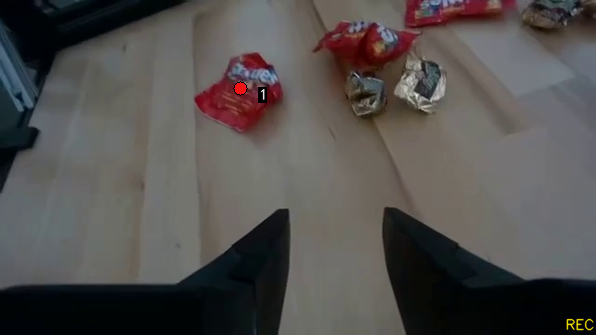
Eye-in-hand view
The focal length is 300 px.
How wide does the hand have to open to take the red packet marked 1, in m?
0.065 m.
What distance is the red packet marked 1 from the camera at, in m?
0.251 m.
